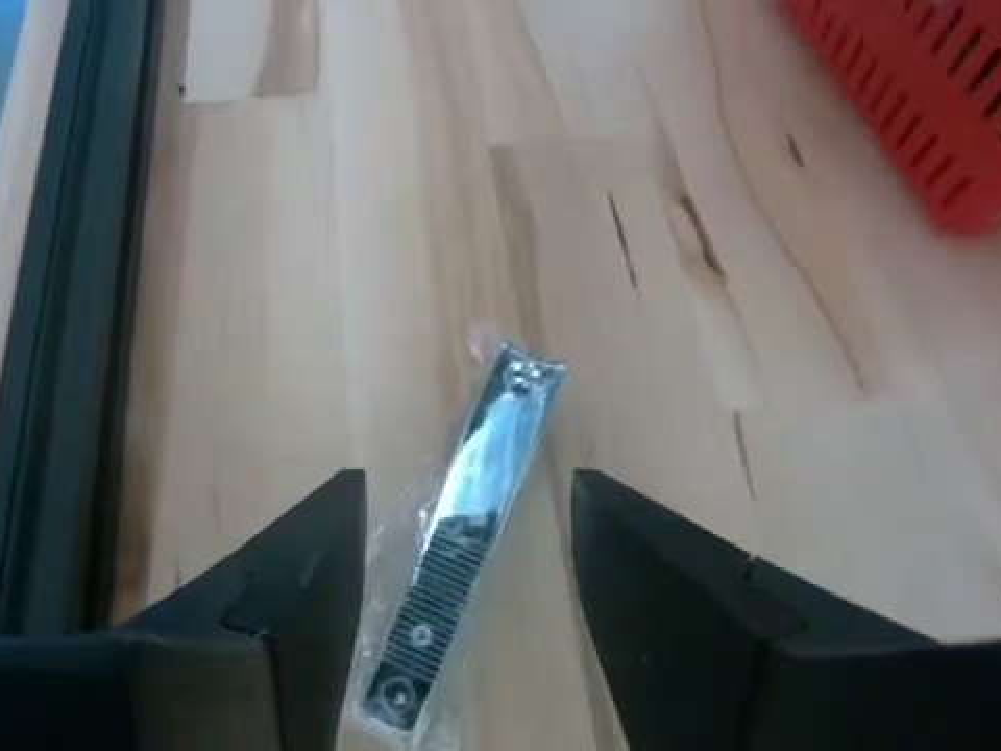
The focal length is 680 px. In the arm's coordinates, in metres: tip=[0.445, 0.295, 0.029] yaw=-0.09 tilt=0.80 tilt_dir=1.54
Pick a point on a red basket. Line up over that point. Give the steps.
Red basket: pixel (958, 69)
Going straight down, the gripper lands at: (478, 538)
Error right in the picture ≈ 0.117 m
Error up in the picture ≈ 0.104 m
Picture right, in the arm's axes = (cos(yaw), sin(yaw)) = (cos(-0.09), sin(-0.09)) = (0.996, -0.090)
Picture up, in the arm's axes = (-sin(yaw), cos(yaw)) = (0.090, 0.996)
Move = error right · picture right + error up · picture up = 0.117 · (0.996, -0.090) + 0.104 · (0.090, 0.996) = (0.126, 0.093) m
Target = tip + move = (0.445, 0.295) + (0.126, 0.093) = (0.571, 0.388) m
Distance to move = √(0.126² + 0.093²) = 0.157 m
Already lined up (within 0.02 m)? 0.157 ≥ 0.02, so no
